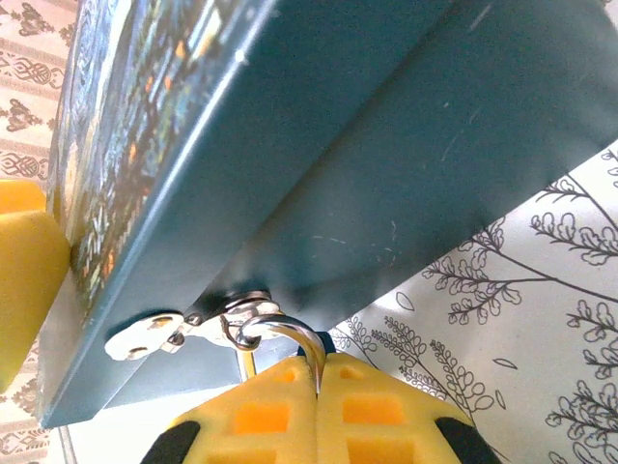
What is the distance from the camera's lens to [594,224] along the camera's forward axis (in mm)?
72

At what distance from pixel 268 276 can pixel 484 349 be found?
5.2 cm

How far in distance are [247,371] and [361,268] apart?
0.041 metres

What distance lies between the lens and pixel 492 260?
0.285ft

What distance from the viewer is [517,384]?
0.263 ft

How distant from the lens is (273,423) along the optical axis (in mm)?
72

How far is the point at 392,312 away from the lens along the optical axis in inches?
4.23

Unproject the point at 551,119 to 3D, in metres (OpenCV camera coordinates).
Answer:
(0.039, -0.018, 0.061)

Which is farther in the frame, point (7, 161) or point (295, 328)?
point (7, 161)

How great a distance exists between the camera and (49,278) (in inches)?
3.46

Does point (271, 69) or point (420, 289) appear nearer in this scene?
point (271, 69)

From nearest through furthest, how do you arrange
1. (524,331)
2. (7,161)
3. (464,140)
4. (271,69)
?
(271,69) < (464,140) < (524,331) < (7,161)

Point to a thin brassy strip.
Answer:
(248,363)

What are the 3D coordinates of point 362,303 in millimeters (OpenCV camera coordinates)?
(15, 21, 111)

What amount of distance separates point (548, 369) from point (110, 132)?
0.100 metres

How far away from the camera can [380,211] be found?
0.232ft

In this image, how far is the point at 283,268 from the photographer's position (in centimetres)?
7.9

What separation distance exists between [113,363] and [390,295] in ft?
0.237
